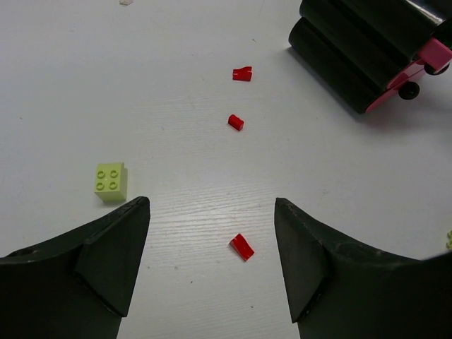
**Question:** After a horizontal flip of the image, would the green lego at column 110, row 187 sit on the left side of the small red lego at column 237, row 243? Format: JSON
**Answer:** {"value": "no"}

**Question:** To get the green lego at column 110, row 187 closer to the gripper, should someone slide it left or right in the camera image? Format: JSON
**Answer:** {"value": "right"}

